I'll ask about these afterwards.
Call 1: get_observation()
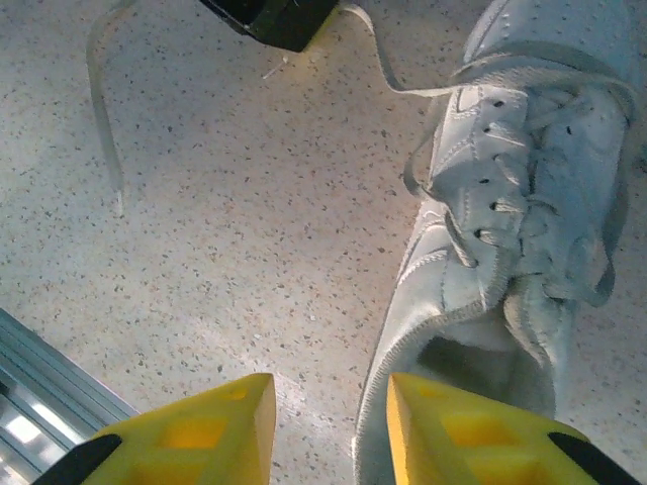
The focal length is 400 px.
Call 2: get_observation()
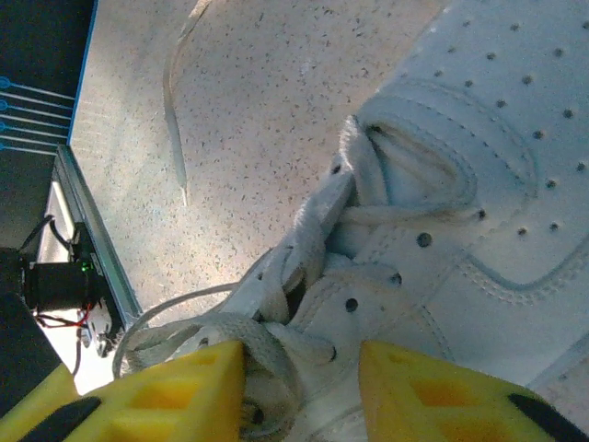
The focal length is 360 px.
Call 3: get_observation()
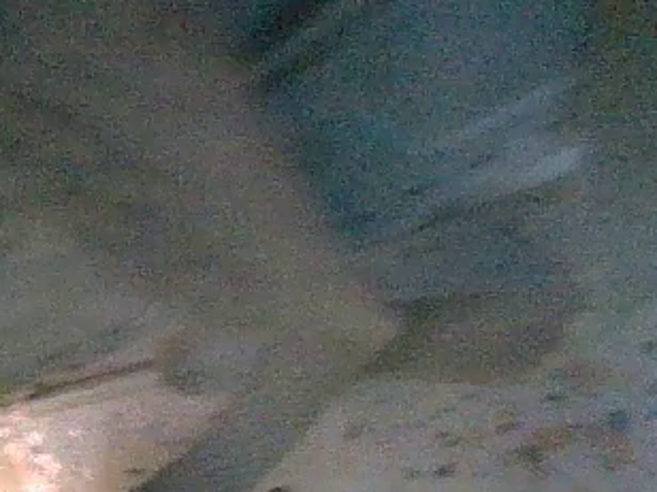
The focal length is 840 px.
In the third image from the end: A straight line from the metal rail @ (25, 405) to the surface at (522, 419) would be three hundred seventy-five millimetres long.
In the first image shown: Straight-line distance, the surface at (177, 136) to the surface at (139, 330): one hundred forty-five millimetres.
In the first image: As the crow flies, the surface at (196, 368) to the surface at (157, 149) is one hundred sixty-two millimetres.
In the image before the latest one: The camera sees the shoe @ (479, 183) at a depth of eighty-three millimetres.
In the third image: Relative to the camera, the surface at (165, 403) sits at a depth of ninety-six millimetres.
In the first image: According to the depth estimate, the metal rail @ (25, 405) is three hundred nine millimetres from the camera.
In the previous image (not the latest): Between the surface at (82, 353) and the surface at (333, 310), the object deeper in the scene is the surface at (82, 353).
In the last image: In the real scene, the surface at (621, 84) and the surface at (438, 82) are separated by seventeen millimetres, point to point.
